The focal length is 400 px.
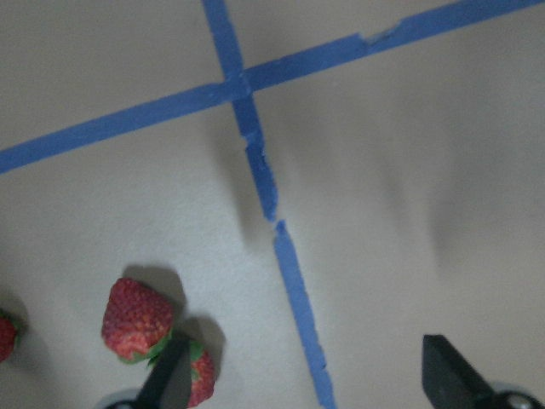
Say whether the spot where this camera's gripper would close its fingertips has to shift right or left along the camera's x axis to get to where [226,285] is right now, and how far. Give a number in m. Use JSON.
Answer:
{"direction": "left", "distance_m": 0.036}

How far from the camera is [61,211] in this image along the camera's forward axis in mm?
193

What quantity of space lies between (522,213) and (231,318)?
0.488 ft

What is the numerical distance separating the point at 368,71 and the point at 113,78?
0.110 meters

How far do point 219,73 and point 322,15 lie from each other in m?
0.049

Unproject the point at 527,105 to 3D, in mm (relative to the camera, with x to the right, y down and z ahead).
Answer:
(108, -43, 168)

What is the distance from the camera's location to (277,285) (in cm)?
19.8

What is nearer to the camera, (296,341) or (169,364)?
(169,364)

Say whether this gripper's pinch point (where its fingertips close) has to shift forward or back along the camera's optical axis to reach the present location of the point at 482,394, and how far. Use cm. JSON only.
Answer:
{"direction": "back", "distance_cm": 5.1}

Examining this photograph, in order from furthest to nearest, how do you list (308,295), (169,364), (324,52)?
(308,295) → (324,52) → (169,364)

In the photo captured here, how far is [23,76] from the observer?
17.5cm

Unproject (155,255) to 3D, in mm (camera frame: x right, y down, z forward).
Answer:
(-59, 25, 197)

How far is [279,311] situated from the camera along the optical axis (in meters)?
0.202

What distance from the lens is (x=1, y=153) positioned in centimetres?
18.7

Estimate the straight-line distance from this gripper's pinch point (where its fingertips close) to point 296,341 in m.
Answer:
0.048

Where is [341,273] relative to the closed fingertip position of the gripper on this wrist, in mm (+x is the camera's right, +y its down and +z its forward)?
(21, -24, 34)

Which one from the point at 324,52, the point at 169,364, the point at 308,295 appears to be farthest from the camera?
the point at 308,295

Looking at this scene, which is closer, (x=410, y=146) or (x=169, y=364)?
(x=169, y=364)

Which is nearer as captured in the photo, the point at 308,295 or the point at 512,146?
the point at 512,146

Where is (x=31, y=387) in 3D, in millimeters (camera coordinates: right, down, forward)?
(-139, 104, 225)

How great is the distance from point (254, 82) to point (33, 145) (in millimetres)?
108

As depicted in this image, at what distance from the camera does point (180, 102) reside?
0.574 feet

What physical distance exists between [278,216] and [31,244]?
0.126m

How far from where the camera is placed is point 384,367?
209 millimetres

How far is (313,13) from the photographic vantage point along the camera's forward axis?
0.162 meters

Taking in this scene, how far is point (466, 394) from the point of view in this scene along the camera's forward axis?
0.112 m

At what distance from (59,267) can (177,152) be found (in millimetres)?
88
